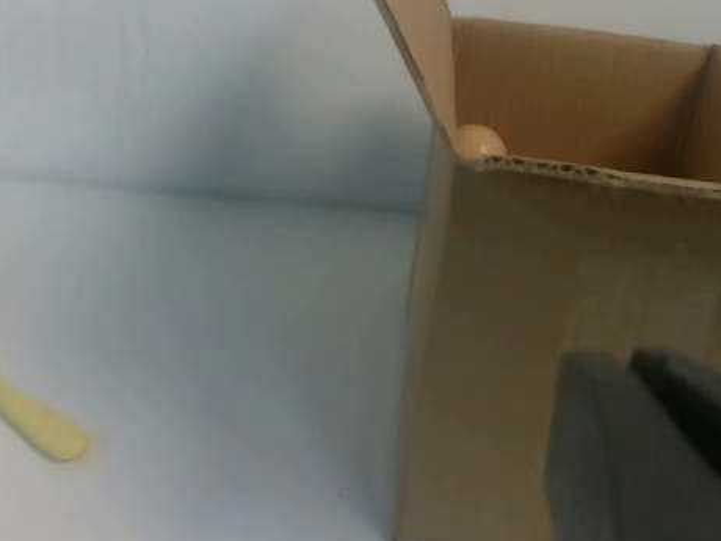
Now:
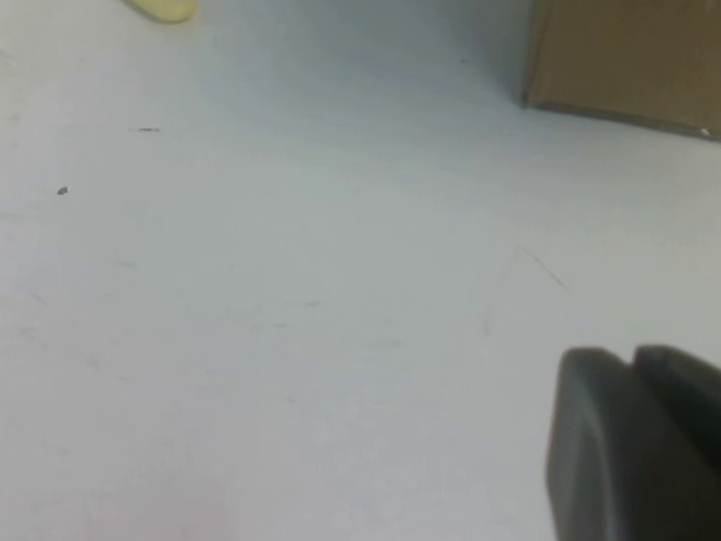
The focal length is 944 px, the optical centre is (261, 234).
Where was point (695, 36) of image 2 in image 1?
[532, 495]
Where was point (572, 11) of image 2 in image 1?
[426, 471]
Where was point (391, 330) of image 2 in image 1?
out of view
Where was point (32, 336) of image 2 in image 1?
out of view
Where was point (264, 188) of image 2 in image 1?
out of view
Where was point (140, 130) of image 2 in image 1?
out of view
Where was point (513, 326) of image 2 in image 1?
out of view
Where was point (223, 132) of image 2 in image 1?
out of view
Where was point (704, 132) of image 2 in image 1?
out of view
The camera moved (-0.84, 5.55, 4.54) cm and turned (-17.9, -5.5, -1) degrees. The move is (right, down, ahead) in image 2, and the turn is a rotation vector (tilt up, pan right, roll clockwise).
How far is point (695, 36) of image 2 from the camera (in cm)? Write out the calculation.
Match in image 1: (532, 495)
Lens distortion: small
Without the rotation = (532, 495) rotated by (17.9, 5.5, 1) degrees = (620, 202)
Shift in y = 202 - 36 = 166 px
Pixels from centre = 202 - 234 = -32 px
Depth = (focal length * move down - pixels from centre * move ahead) / shift = (944 * 5.55 - (-32) * 4.54) / 166 = (5239.2 - (-145.28)) / 166 = 5384.48 / 166 = 32.4 cm
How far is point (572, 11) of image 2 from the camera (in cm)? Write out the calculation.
Match in image 1: (426, 471)
Lens distortion: small
Without the rotation = (426, 471) rotated by (17.9, 5.5, 1) degrees = (514, 176)
Shift in y = 176 - 11 = 165 px
Pixels from centre = 176 - 234 = -58 px
Depth = (focal length * move down - pixels from centre * move ahead) / shift = (944 * 5.55 - (-58) * 4.54) / 165 = (5239.2 - (-263.32)) / 165 = 5502.52 / 165 = 33.3 cm
